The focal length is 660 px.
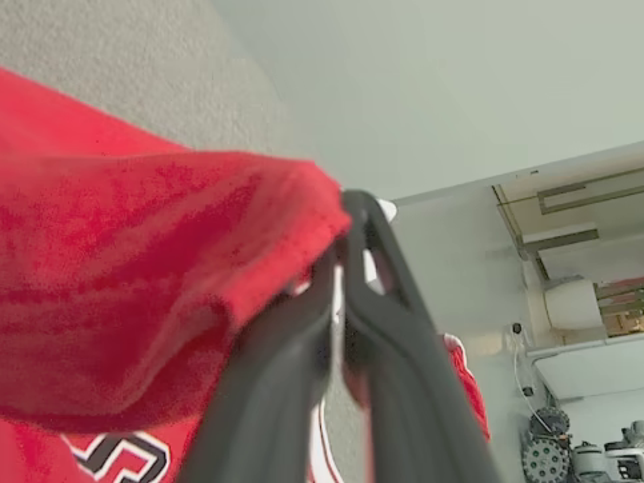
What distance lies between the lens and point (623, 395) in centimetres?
343.0

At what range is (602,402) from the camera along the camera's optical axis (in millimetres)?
3448

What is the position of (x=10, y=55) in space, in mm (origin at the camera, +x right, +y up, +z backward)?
(-105, 63, -213)

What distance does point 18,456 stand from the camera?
179 millimetres

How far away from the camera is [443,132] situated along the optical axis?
890mm

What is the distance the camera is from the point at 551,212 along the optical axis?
12.907 ft

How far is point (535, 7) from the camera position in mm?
715

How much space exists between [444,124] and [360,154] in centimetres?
13.0

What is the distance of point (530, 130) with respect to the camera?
88.3cm

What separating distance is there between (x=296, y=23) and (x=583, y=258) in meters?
3.85

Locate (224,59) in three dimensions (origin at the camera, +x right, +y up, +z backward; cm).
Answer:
(-5.9, 11.0, -38.7)

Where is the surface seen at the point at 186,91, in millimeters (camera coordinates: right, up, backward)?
(-69, 76, -324)

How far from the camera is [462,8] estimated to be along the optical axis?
72.0 cm

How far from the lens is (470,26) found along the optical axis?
73.8cm
